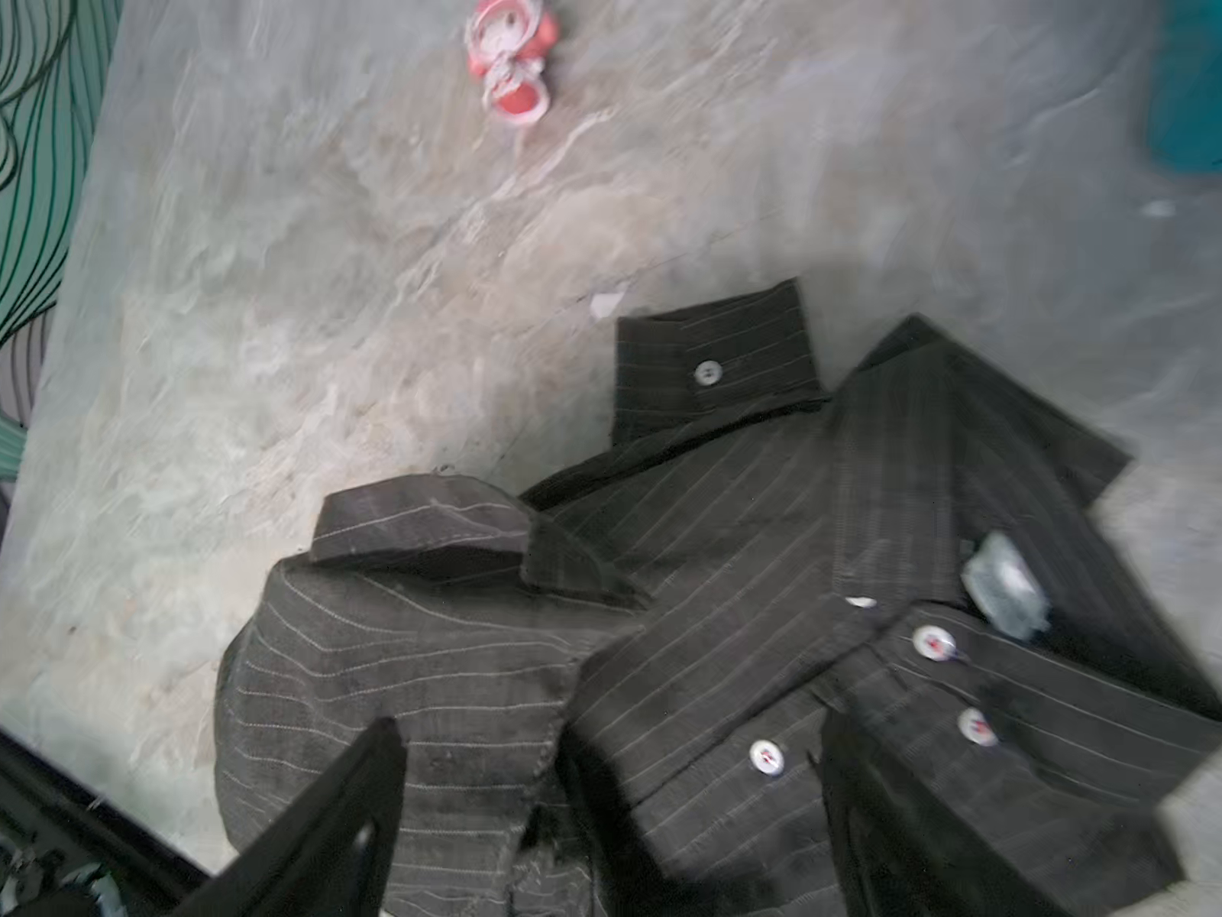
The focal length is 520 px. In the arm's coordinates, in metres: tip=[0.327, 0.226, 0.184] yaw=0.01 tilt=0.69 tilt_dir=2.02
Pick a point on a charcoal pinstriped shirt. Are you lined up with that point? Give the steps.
Charcoal pinstriped shirt: pixel (728, 638)
Going straight down, the gripper lands at: (709, 614)
Offset right in the image ≈ 0.008 m
Offset up in the image ≈ -0.011 m
Image right, in the arm's axes = (cos(yaw), sin(yaw)) = (cos(0.01), sin(0.01)) = (1.000, 0.010)
Image up, in the arm's axes = (-sin(yaw), cos(yaw)) = (-0.010, 1.000)
Move = offset right · image right + offset up · image up = 0.008 · (1.000, 0.010) + (-0.011) · (-0.010, 1.000) = (0.008, -0.011) m
Goal = tip + move = (0.327, 0.226) + (0.008, -0.011) = (0.335, 0.215) m
Distance to move = √(0.008² + (-0.011)²) = 0.014 m
Lined up (within 0.02 m)? 0.014 < 0.02, so yes
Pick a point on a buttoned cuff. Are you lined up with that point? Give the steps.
Buttoned cuff: pixel (703, 358)
Going straight down, the gripper lands at: (709, 614)
Offset right in the image ≈ 0.000 m
Offset up in the image ≈ 0.122 m
Image right, in the arm's axes = (cos(yaw), sin(yaw)) = (cos(0.01), sin(0.01)) = (1.000, 0.010)
Image up, in the arm's axes = (-sin(yaw), cos(yaw)) = (-0.010, 1.000)
Move = offset right · image right + offset up · image up = 0.000 · (1.000, 0.010) + 0.122 · (-0.010, 1.000) = (-0.001, 0.122) m
Goal = tip + move = (0.327, 0.226) + (-0.001, 0.122) = (0.326, 0.348) m
Distance to move = √((-0.001)² + 0.122²) = 0.122 m
Lined up (within 0.02 m)? 0.122 ≥ 0.02, so no
